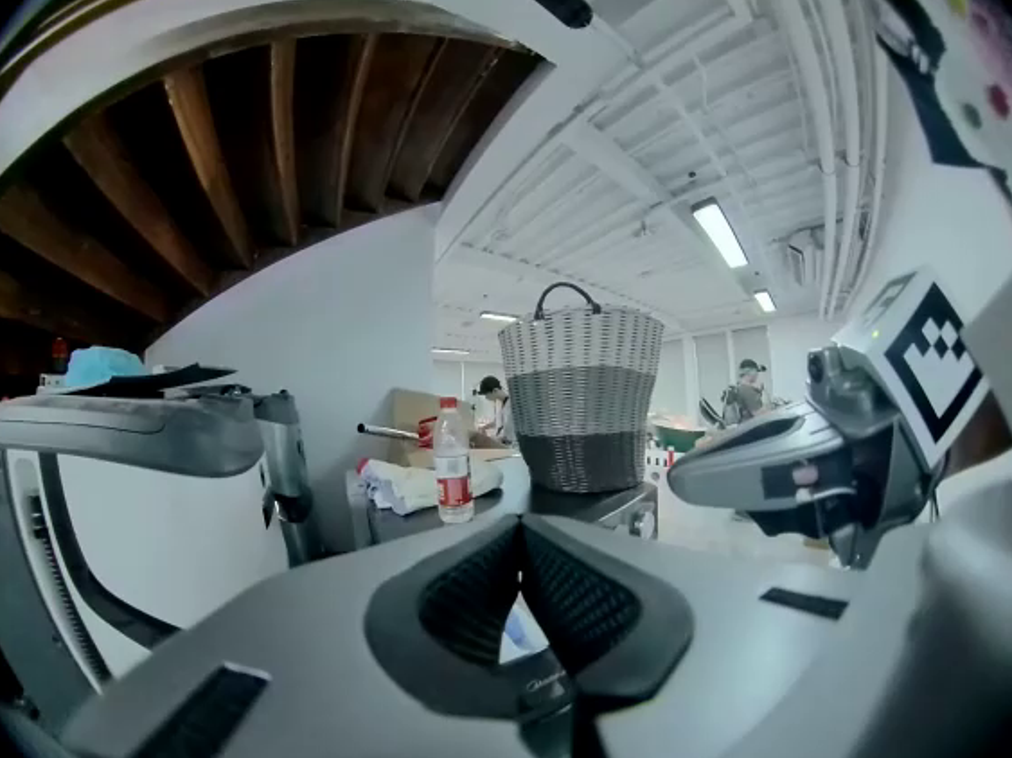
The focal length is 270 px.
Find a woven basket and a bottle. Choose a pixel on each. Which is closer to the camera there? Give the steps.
Woven basket: at (577, 367), depth ≈ 56.8 cm
Bottle: at (450, 437), depth ≈ 45.7 cm
Comparison: 45.7 < 56.8
Answer: bottle
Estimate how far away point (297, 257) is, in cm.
124.6
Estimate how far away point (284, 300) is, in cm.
122.3
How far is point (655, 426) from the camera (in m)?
4.918
